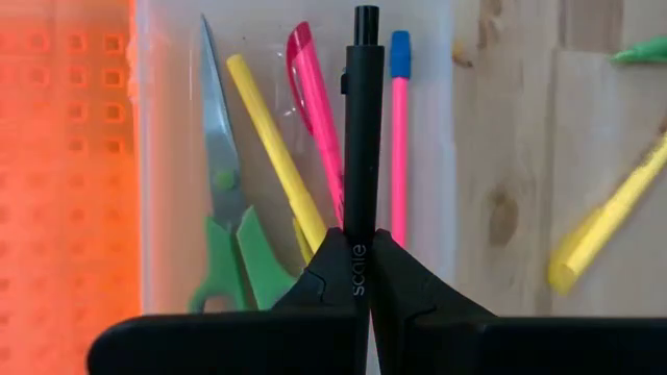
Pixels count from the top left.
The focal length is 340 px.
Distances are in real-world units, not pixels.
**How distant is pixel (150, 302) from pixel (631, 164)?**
27.1 cm or so.

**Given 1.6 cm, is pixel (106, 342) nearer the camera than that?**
no

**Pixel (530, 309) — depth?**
It's about 19.7 cm away.

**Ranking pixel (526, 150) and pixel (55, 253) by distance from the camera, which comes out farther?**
Pixel (526, 150) is deeper.

